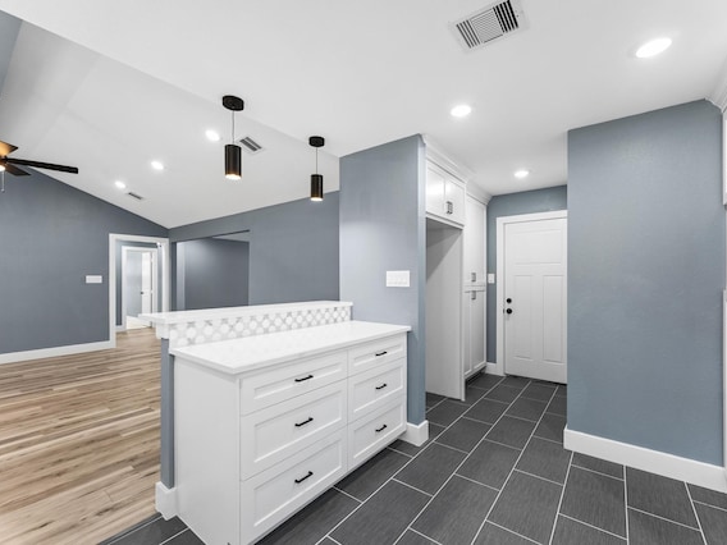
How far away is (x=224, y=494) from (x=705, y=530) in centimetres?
249

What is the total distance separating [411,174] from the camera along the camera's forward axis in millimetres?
2667

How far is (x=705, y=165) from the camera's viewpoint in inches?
81.7

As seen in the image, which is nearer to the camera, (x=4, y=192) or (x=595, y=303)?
(x=595, y=303)

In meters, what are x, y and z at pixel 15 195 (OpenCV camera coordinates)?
(-5.56, -1.23, 5.24)

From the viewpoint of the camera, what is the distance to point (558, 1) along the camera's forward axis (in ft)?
4.60

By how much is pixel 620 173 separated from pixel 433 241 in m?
1.82

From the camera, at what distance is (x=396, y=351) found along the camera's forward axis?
252 centimetres

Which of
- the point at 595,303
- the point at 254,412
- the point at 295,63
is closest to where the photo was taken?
the point at 254,412

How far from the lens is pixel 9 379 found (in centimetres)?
431

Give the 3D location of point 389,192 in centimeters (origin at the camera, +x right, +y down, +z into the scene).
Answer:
(23, -69, 279)

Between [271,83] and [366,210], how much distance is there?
1262 mm

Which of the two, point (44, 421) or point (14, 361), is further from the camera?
point (14, 361)

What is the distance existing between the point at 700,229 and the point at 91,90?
523cm

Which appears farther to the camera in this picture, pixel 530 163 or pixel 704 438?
pixel 530 163

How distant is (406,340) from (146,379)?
3.75m

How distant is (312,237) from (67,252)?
4.53 metres

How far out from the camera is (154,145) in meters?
4.00

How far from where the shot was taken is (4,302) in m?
5.11

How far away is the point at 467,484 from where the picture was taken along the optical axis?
2089 mm

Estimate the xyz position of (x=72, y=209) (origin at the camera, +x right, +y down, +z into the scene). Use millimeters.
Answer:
(-5151, -1116, 5784)

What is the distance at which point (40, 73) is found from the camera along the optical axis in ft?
10.2

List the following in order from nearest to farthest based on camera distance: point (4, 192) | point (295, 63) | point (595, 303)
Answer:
point (295, 63)
point (595, 303)
point (4, 192)
